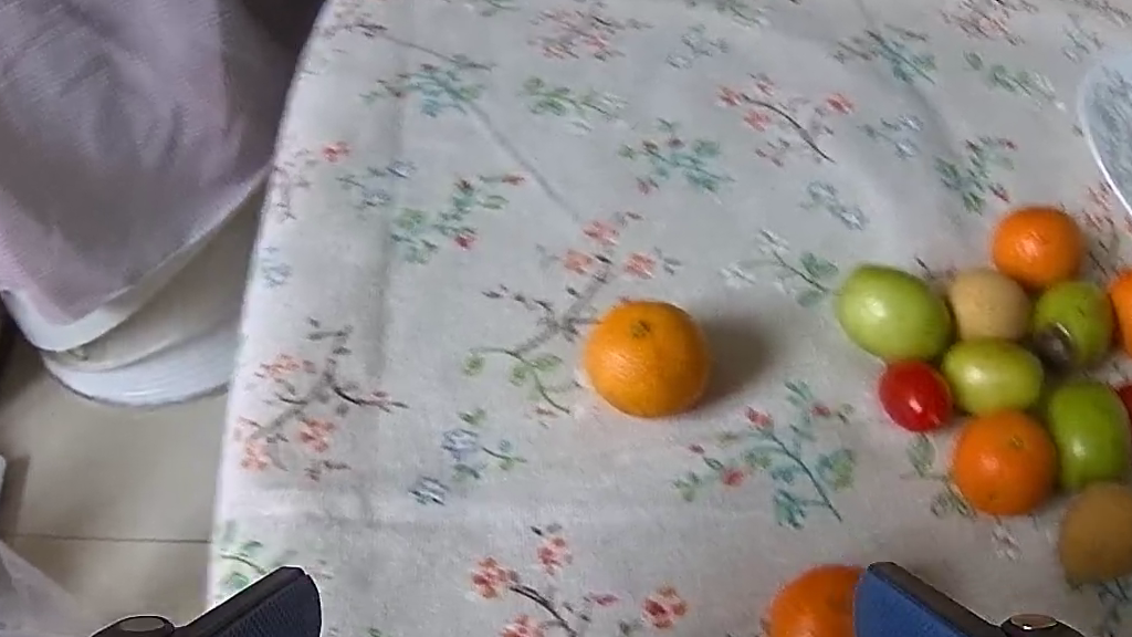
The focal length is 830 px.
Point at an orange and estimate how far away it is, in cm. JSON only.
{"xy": [645, 356], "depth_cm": 22.0}
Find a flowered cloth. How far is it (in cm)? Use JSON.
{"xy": [712, 122], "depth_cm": 31.3}
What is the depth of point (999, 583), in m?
0.200
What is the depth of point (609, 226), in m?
0.282
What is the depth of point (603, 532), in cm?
21.7
